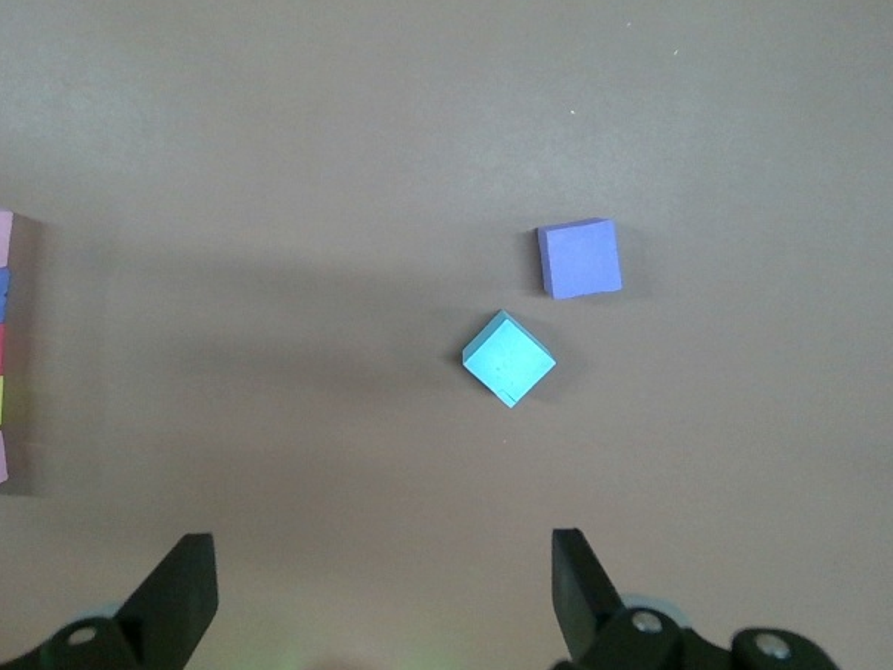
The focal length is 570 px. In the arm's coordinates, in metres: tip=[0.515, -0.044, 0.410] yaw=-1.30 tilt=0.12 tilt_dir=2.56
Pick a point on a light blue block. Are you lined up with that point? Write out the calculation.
Light blue block: pixel (503, 357)
Spot straight below the gripper: (445, 309)
Error right in the image ≈ 0.055 m
Error up in the image ≈ -0.035 m
Image right, in the arm's axes = (cos(yaw), sin(yaw)) = (cos(-1.30), sin(-1.30)) = (0.267, -0.964)
Image up, in the arm's axes = (-sin(yaw), cos(yaw)) = (0.964, 0.267)
Move = error right × image right + error up × image up = 0.055 × (0.267, -0.964) + (-0.035) × (0.964, 0.267) = (-0.019, -0.062) m
Goal = tip + move = (0.515, -0.044) + (-0.019, -0.062) = (0.496, -0.106) m
Distance to move = √((-0.019)² + (-0.062)²) = 0.065 m
Lined up (within 0.02 m)? 0.065 ≥ 0.02, so no
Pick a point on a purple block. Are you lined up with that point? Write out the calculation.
Purple block: pixel (578, 252)
Spot straight below the gripper: (445, 309)
Error right in the image ≈ 0.118 m
Error up in the image ≈ 0.060 m
Image right, in the arm's axes = (cos(yaw), sin(yaw)) = (cos(-1.30), sin(-1.30)) = (0.267, -0.964)
Image up, in the arm's axes = (-sin(yaw), cos(yaw)) = (0.964, 0.267)
Move = error right × image right + error up × image up = 0.118 × (0.267, -0.964) + 0.060 × (0.964, 0.267) = (0.089, -0.098) m
Goal = tip + move = (0.515, -0.044) + (0.089, -0.098) = (0.604, -0.142) m
Distance to move = √(0.089² + (-0.098)²) = 0.132 m
Lined up (within 0.02 m)? 0.132 ≥ 0.02, so no
